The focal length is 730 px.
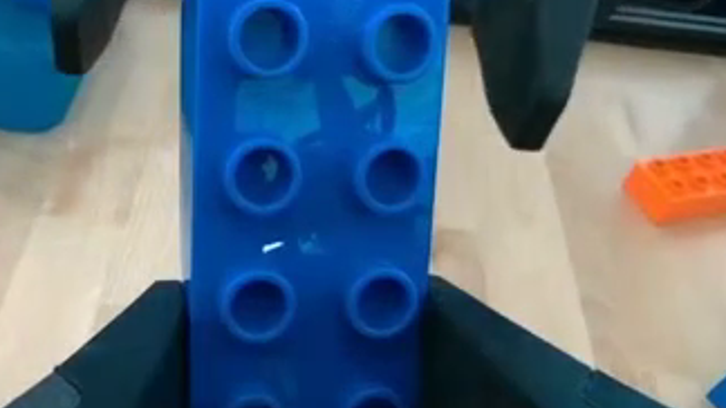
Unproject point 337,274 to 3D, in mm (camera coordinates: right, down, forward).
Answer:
(-4, 9, 97)

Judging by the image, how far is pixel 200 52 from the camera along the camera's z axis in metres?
0.09

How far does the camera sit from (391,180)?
98 mm

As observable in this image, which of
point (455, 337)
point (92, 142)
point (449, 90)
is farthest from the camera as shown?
point (449, 90)

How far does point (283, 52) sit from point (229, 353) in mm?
40

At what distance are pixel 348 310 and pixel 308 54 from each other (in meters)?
0.03

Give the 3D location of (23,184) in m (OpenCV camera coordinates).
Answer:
(-0.186, -0.010, 0.375)

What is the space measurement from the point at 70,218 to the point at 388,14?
12.49 inches

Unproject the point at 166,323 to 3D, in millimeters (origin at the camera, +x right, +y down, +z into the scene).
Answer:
(-24, 15, 87)

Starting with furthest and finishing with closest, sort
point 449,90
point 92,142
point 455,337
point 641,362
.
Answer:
point 449,90
point 92,142
point 641,362
point 455,337

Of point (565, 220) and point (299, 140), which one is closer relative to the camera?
point (299, 140)

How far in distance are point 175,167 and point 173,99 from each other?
6.1cm

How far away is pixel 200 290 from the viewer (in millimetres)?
93

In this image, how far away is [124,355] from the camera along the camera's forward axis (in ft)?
0.25

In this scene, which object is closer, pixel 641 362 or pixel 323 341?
pixel 323 341

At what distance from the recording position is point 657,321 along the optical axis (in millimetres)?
392

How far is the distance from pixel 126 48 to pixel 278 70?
422 millimetres

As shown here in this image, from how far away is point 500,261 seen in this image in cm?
40.0

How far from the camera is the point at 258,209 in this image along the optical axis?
0.300 feet

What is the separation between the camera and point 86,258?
0.35 m

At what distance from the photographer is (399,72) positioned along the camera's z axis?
0.09 m

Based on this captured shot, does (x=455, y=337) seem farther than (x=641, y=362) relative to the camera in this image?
No

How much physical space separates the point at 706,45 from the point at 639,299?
264 millimetres
